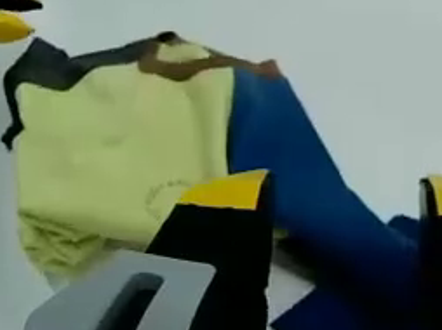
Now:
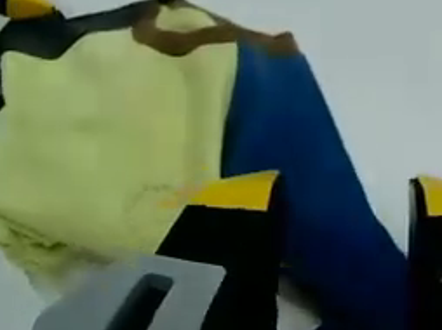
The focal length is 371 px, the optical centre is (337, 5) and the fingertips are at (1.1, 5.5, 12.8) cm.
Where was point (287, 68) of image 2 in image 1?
[274, 88]
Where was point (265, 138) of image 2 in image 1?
[259, 144]
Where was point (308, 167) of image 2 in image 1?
[297, 167]
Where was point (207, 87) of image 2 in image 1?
[210, 104]
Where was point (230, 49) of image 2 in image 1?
[227, 73]
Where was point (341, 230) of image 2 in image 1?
[335, 216]
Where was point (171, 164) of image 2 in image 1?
[184, 164]
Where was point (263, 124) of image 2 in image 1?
[257, 133]
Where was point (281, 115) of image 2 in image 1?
[271, 126]
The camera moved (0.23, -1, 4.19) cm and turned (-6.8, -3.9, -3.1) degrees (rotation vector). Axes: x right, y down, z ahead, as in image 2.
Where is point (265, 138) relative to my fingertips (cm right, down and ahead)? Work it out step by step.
In image 1: (259, 144)
Lens distortion: large, but it mostly cancels out here
With the camera's turn undone = (259, 144) rotated by (6.8, 3.9, 3.1) degrees = (281, 91)
Shift in y = 91 - 138 = -47 px
Pixels from centre = 91 - 5 = 86 px
Depth = (focal length * move down - pixels from centre * move ahead) / shift = (371 * (-1) - 86 * 4.19) / (-47) = (-371 - 360.34) / (-47) = -731.34 / (-47) = 15.6 cm
Right of the camera: about -3.2 cm
Down from the camera: about 5.9 cm
Offset = (right, down, depth) - fingertips = (-3.2, 5.9, 15.6) - (1.1, 5.5, 12.8) = (-4.3, 0.4, 2.8) cm
Between the fingers? no
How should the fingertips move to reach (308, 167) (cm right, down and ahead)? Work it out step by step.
In image 1: (297, 167)
Lens distortion: large, but it mostly cancels out here
With the camera's turn undone = (297, 167) rotated by (6.8, 3.9, 3.1) degrees = (316, 115)
Shift in y = 115 - 167 = -52 px
Pixels from centre = 115 - 5 = 110 px
Depth = (focal length * move down - pixels from centre * move ahead) / shift = (371 * (-1) - 110 * 4.19) / (-52) = (-371 - 460.9) / (-52) = -831.9 / (-52) = 16.0 cm
Right of the camera: about -1.3 cm
Down from the camera: about 7.5 cm
Offset = (right, down, depth) - fingertips = (-1.3, 7.5, 16.0) - (1.1, 5.5, 12.8) = (-2.4, 2.0, 3.2) cm
Between the fingers? no
